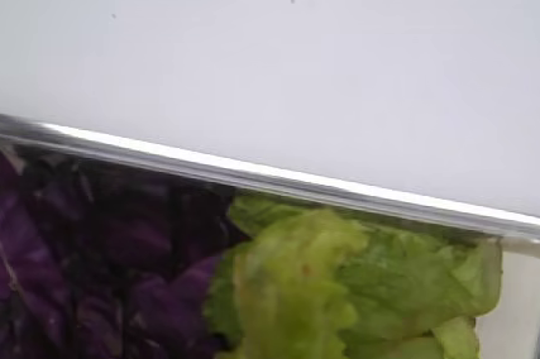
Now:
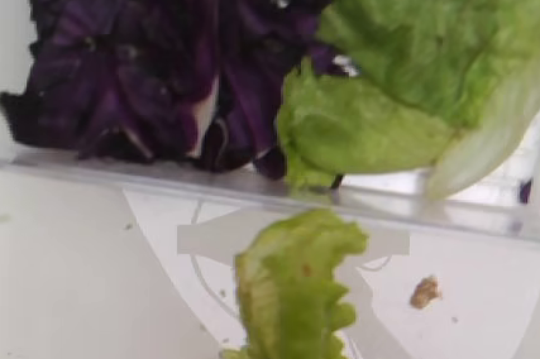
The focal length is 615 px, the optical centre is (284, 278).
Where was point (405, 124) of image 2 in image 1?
out of view
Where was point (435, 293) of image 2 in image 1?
out of view
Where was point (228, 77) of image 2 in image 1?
out of view
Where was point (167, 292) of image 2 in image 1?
out of view
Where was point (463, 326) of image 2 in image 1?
out of view
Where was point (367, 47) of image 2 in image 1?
out of view
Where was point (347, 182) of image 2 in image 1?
out of view
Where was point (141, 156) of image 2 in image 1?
out of view
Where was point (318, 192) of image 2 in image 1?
out of view
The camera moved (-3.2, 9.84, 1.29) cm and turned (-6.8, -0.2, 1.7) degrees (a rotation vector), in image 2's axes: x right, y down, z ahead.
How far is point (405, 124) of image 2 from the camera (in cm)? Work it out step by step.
In image 1: out of view, so can't triangulate
Estimated depth ≈ 20.1 cm
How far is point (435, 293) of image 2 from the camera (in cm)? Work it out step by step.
In image 1: out of view, so can't triangulate
Estimated depth ≈ 23.8 cm
